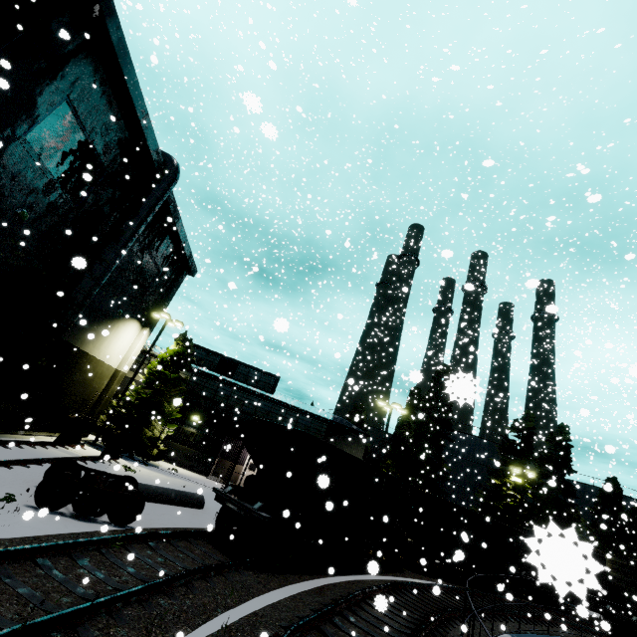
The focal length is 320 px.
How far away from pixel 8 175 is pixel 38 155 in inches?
57.4

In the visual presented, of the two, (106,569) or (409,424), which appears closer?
(106,569)

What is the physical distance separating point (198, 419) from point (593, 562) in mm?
29828

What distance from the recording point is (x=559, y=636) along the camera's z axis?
58.2 ft

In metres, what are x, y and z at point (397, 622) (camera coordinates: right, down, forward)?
(2.50, 9.62, 10.08)

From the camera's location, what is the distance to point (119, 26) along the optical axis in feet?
40.7

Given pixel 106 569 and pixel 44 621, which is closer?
pixel 44 621

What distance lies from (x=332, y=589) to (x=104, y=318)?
1951cm

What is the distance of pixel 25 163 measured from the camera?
11977 millimetres

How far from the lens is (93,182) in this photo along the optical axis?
15516 millimetres

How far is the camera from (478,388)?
62.6 inches

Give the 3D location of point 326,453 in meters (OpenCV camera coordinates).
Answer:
(0.34, 5.40, 12.74)

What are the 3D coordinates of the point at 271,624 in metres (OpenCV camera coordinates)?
(-1.07, 6.93, 7.21)

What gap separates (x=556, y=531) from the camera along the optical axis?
2.79 ft

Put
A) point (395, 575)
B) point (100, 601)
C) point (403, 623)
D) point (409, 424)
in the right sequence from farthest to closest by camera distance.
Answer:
1. point (409, 424)
2. point (395, 575)
3. point (403, 623)
4. point (100, 601)

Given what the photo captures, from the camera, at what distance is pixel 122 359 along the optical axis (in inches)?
973

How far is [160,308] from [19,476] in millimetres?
17575

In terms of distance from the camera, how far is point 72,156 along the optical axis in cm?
1391

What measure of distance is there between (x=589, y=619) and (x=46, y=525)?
3736 centimetres

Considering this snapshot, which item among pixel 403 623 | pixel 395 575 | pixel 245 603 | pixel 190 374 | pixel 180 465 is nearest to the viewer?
pixel 245 603

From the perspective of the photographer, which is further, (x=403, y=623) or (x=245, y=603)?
(x=403, y=623)

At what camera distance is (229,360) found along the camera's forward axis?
32.7 m

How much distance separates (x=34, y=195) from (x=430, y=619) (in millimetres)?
21363
